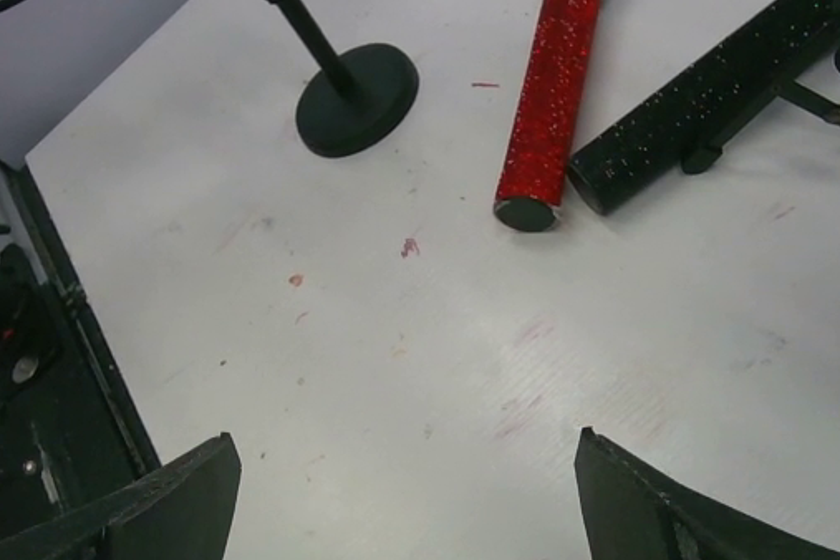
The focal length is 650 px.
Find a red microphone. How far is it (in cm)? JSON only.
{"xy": [529, 197], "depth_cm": 37.9}
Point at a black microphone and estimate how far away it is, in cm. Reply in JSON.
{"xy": [701, 108], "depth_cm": 36.2}
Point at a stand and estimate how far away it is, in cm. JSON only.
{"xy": [358, 98], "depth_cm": 51.7}
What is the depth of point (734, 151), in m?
0.375
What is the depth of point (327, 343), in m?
0.443
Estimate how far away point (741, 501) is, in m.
0.298
